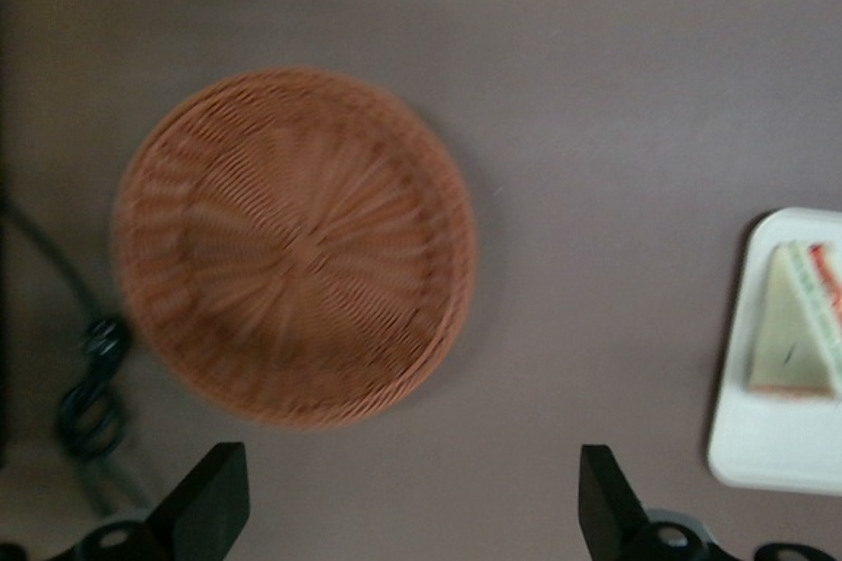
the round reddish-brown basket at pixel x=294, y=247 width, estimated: 11.5 inches
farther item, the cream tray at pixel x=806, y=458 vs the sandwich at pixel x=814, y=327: The cream tray
